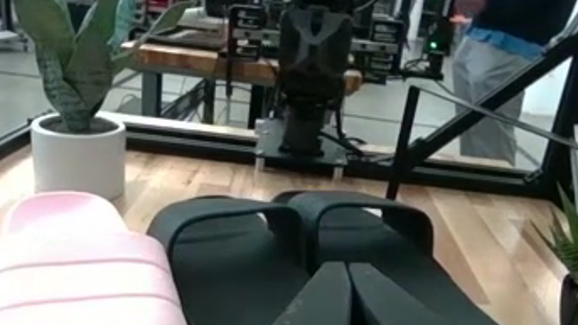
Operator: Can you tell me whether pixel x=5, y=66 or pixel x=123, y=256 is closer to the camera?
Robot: Pixel x=123, y=256.
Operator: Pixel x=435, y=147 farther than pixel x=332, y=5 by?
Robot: About 14.6 centimeters.
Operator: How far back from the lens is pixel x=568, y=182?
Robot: About 75.5 centimeters.
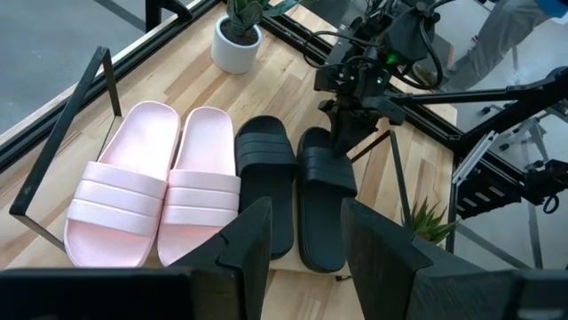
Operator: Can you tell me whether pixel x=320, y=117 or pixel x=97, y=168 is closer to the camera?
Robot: Pixel x=97, y=168.
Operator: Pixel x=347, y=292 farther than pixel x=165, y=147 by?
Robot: About 8.0 centimeters.
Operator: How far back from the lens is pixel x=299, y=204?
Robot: About 45.6 centimeters.
